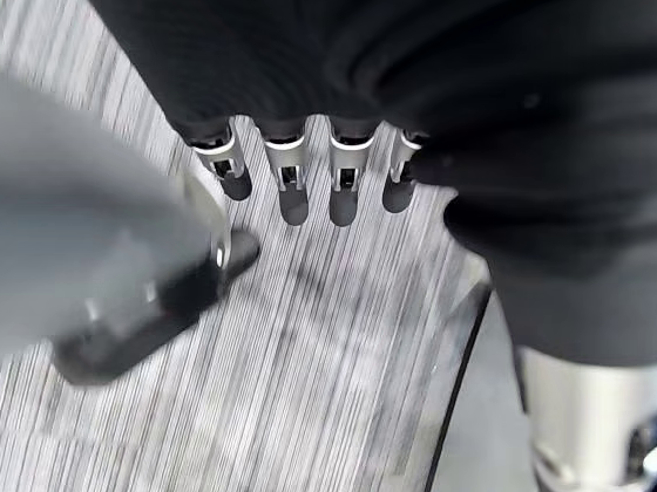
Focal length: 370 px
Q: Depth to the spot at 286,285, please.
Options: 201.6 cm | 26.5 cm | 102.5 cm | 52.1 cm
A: 52.1 cm
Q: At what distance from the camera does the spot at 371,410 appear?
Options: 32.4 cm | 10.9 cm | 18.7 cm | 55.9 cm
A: 55.9 cm
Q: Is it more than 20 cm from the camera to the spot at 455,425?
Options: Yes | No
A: Yes
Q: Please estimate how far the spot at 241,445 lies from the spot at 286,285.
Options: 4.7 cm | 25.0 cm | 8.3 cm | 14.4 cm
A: 25.0 cm
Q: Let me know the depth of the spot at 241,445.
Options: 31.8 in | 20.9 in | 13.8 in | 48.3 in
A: 20.9 in
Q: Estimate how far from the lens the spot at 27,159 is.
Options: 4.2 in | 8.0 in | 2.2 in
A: 4.2 in
